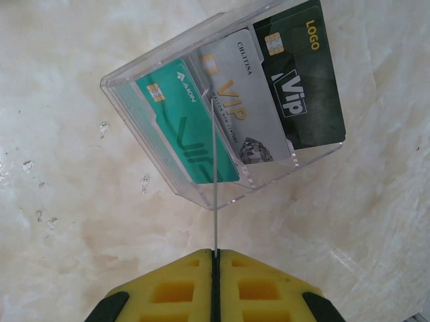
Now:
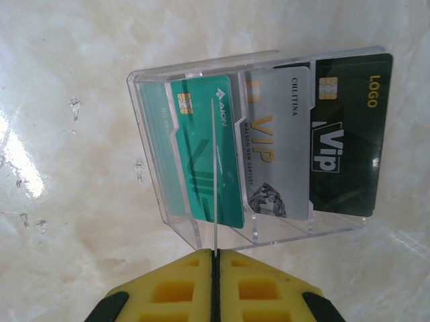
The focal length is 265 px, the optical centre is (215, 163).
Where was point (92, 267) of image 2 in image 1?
[88, 261]
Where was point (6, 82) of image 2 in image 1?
[51, 101]
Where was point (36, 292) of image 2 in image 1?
[33, 280]
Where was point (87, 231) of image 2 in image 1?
[91, 230]
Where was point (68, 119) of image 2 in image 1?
[95, 137]
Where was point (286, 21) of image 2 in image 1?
hidden
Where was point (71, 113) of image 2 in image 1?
[99, 132]
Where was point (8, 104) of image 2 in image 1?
[48, 119]
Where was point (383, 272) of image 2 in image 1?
[322, 282]
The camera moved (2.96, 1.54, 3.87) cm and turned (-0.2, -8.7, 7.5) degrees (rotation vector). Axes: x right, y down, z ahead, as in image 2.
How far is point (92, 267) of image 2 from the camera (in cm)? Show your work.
In image 1: (88, 261)
Lens distortion: small
Corrected for the turn = (88, 261) rotated by (0.2, 8.7, -7.5) degrees = (147, 267)
Parallax in x = 147 - 92 = 55 px
Pixels from centre = 147 - 215 = -68 px
Depth = (focal length × move right - pixels from centre × move ahead) / parallax = (265 × 2.96 - (-68) × 3.87) / 55 = (784.4 - (-263.16)) / 55 = 1047.56 / 55 = 19.0 cm
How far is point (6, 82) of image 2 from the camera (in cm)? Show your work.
In image 1: (51, 101)
Lens distortion: small
Corrected for the turn = (51, 101) rotated by (0.2, 8.7, -7.5) degrees = (96, 123)
Parallax in x = 96 - 6 = 90 px
Pixels from centre = 96 - 215 = -119 px
Depth = (focal length × move right - pixels from centre × move ahead) / parallax = (265 × 2.96 - (-119) × 3.87) / 90 = (784.4 - (-460.53)) / 90 = 1244.93 / 90 = 13.8 cm
